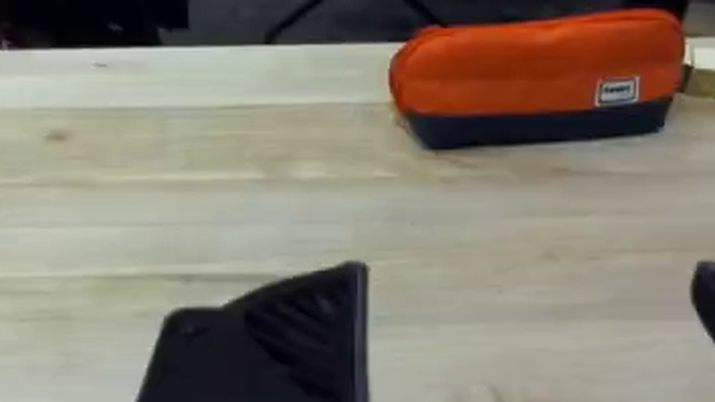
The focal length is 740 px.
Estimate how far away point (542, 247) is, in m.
0.521
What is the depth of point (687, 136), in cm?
58.9
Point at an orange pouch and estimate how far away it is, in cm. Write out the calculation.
Position in the image: (568, 77)
Edges: (393, 94), (681, 67)
Size in pixels = sqrt((681 - 393)^2 + (94 - 67)^2) = 289 px
True size: about 22.8 cm
Distance from the camera = focal length * true size / size in pixels = 740 * 22.8 / 289 = 58.4 cm
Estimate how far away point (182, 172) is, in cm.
57.1
